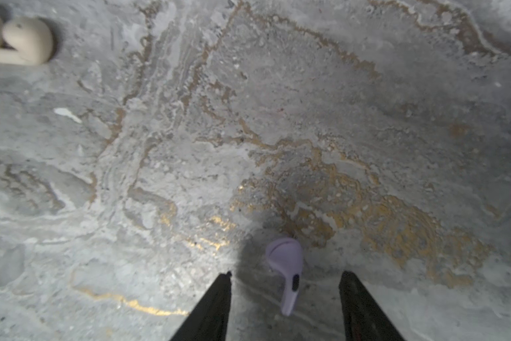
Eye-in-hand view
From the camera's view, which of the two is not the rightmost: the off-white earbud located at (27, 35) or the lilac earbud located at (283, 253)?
the off-white earbud
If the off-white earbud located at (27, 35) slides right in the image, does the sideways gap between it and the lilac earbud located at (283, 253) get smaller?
yes
